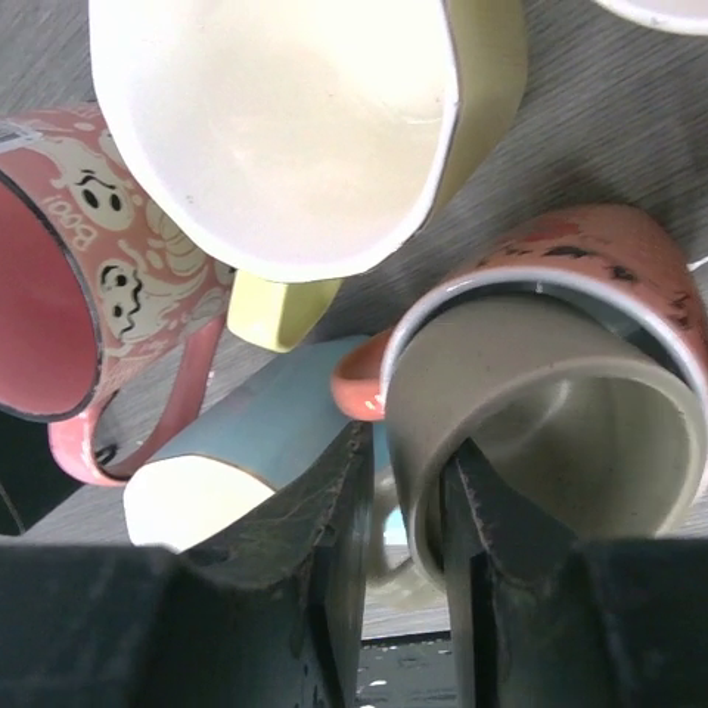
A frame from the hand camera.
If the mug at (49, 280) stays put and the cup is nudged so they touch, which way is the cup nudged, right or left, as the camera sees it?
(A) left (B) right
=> (A)
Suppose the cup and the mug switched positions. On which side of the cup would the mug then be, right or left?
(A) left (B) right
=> (B)
